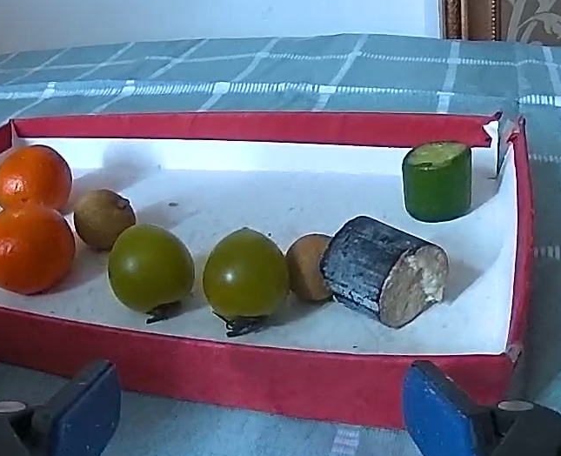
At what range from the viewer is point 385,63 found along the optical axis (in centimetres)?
55.0

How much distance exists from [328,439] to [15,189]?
0.221 meters

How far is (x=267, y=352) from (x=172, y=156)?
0.219m

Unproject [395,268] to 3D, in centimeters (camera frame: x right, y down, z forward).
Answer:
(4.0, 1.4, 22.6)

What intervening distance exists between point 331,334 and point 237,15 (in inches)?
29.56

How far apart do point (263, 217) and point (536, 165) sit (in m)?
0.163

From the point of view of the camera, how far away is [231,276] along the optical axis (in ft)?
0.790

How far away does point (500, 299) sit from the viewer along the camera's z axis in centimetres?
24.6

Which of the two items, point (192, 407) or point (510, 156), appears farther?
point (510, 156)

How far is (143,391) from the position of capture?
22.2cm

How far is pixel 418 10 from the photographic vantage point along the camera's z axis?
88.3 cm

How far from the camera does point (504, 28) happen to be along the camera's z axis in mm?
807

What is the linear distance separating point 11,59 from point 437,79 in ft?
1.718

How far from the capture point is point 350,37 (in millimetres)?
630

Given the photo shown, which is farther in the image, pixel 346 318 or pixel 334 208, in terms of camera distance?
pixel 334 208

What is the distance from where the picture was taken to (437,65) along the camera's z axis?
540 mm

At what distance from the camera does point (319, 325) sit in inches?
9.80

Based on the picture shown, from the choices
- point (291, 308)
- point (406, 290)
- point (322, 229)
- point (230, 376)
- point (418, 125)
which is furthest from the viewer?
point (418, 125)

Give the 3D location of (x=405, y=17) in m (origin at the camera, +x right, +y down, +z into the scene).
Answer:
(0.181, -0.301, 0.890)

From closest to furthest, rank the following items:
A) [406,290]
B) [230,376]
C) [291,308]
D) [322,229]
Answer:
[230,376] < [406,290] < [291,308] < [322,229]

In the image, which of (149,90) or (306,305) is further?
(149,90)

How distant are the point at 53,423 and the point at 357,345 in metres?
0.155

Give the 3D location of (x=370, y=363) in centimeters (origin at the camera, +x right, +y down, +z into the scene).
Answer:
(2.6, 3.9, 18.3)
